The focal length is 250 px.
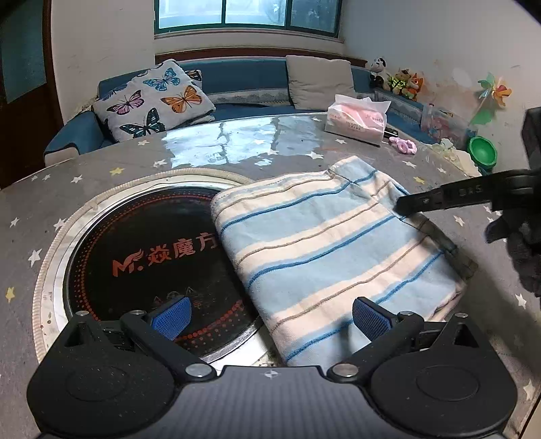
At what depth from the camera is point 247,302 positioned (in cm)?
19.9

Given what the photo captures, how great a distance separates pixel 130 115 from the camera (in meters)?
1.069

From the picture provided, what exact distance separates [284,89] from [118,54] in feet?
4.233

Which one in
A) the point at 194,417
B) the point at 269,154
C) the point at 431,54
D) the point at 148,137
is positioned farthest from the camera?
the point at 431,54

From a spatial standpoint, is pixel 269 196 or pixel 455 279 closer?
pixel 455 279

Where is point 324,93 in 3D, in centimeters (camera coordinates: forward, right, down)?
(166.6, 38.5, -109.4)

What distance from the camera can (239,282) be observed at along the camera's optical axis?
214mm

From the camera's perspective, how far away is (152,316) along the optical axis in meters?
0.100

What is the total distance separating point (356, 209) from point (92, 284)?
0.277 metres

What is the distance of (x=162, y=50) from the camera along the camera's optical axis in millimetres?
1532

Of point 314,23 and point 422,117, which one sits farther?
point 314,23

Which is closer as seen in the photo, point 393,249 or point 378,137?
point 393,249

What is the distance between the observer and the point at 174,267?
0.220m

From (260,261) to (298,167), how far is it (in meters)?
0.211

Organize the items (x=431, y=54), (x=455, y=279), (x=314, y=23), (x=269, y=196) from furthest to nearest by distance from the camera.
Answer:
(x=314, y=23)
(x=431, y=54)
(x=269, y=196)
(x=455, y=279)

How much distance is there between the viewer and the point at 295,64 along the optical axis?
60.48 inches

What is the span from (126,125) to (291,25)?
2.104 m

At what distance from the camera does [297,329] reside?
0.159 metres

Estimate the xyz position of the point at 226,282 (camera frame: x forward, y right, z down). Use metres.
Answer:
(0.213, -0.041, 0.039)

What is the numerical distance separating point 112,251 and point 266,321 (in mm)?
180

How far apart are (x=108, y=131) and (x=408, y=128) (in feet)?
6.481

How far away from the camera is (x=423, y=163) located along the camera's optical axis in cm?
43.2

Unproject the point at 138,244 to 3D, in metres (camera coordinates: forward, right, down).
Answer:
(0.236, -0.140, 0.008)
